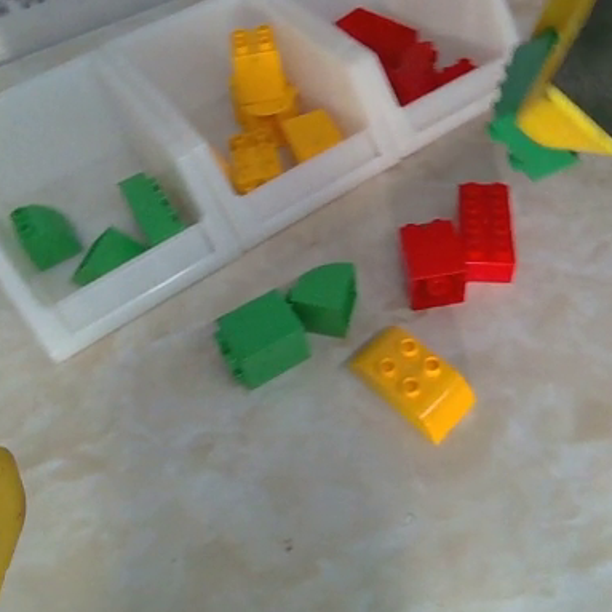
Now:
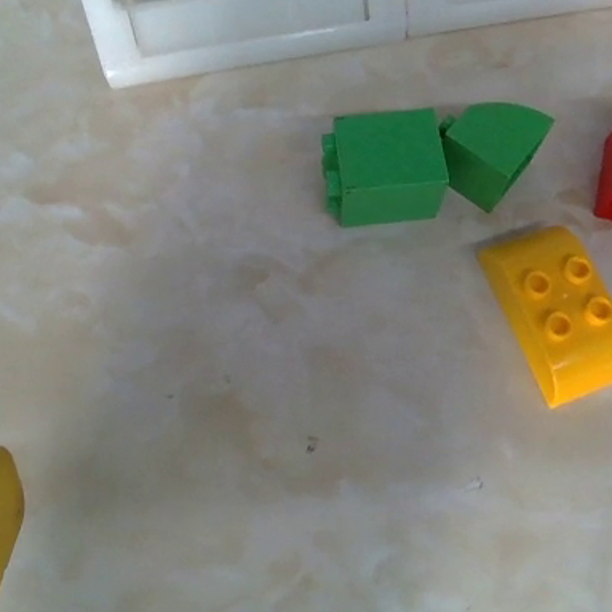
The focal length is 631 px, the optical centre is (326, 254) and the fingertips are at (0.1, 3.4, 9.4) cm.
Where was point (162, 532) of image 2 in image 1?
out of view
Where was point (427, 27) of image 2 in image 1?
[254, 240]
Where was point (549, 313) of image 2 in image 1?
[402, 381]
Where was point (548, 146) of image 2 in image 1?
[364, 280]
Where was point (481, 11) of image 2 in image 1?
[283, 218]
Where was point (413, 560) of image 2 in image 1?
[389, 591]
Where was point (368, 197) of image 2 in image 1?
[258, 360]
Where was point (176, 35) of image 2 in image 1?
[91, 311]
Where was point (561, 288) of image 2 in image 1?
[403, 362]
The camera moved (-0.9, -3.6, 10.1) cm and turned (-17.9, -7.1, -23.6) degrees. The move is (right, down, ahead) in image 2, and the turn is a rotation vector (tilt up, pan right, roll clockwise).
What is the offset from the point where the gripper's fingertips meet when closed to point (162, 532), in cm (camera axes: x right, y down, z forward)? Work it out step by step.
Match in image 1: out of view, so can't triangulate
Depth by eye ≈ 21.0 cm
Right of the camera = (x − centre x) × depth / focal length = (162 − 326) × 21.0 / 631 = -5.5 cm
Down from the camera = (y − centre y) × depth / focal length = (532 − 254) × 21.0 / 631 = 9.3 cm
Offset = (right, down, depth) − fingertips = (-5.5, 9.3, 21.0) − (0.1, 3.4, 9.4) = (-5.6, 5.9, 11.6) cm
Would closing now pinch that exact spot? no
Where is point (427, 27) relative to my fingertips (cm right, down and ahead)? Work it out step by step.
Match in image 1: (254, 240)
Lens distortion: small
Corrected for the turn = (254, 240) rotated by (17.9, 7.1, 23.6) degrees = (383, 27)
Shift in x = 383 − 427 = -44 px
Pixels from centre = 383 − 326 = 57 px
Depth = (focal length × move right − pixels from centre × move ahead) / shift = (631 × (-0.9) − 57 × 10.1) / (-44) = (-567.9 − 575.7) / (-44) = -1143.6 / (-44) = 26.0 cm
Right of the camera = (x − centre x) × depth / focal length = (427 − 326) × 26.0 / 631 = 4.2 cm
Down from the camera = (y − centre y) × depth / focal length = (27 − 254) × 26.0 / 631 = -9.4 cm
Offset = (right, down, depth) − fingertips = (4.2, -9.4, 26.0) − (0.1, 3.4, 9.4) = (4.1, -12.8, 16.6) cm
Would closing now pinch that exact spot? no
